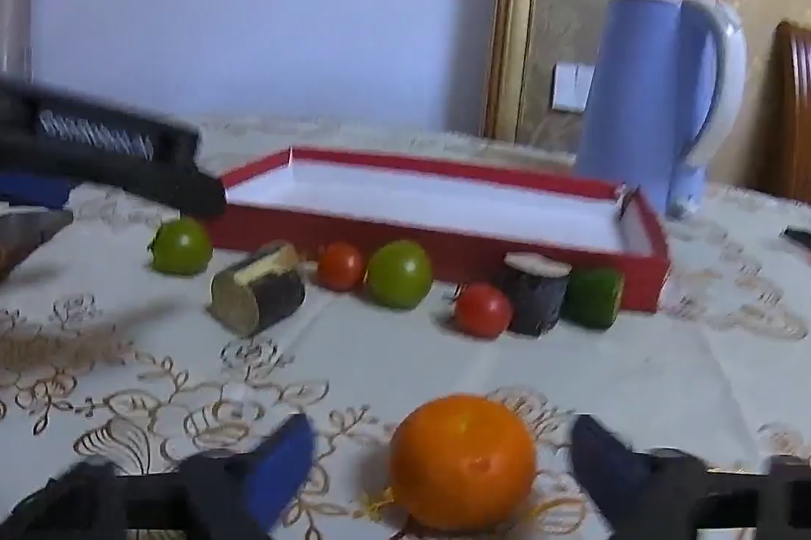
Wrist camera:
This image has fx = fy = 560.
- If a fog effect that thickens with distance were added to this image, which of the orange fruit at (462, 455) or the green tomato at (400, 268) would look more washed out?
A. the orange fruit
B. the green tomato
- B
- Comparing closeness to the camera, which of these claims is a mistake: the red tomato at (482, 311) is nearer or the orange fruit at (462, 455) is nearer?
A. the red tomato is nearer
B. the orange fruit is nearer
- A
